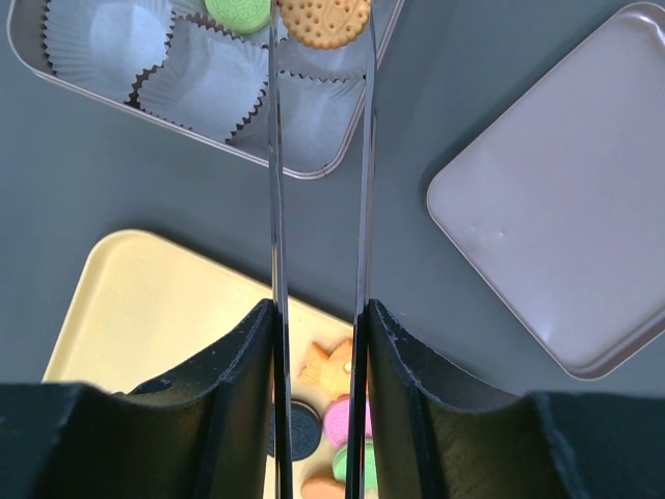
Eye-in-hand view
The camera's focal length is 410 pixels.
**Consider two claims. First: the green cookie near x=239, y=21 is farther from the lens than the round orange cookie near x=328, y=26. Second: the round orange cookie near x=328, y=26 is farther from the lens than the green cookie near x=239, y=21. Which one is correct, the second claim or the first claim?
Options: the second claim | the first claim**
the first claim

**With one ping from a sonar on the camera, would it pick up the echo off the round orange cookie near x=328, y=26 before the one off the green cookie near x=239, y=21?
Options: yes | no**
yes

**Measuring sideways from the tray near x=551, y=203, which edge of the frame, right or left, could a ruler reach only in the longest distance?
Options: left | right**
left

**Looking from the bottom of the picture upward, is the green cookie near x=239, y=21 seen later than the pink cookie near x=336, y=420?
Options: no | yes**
yes

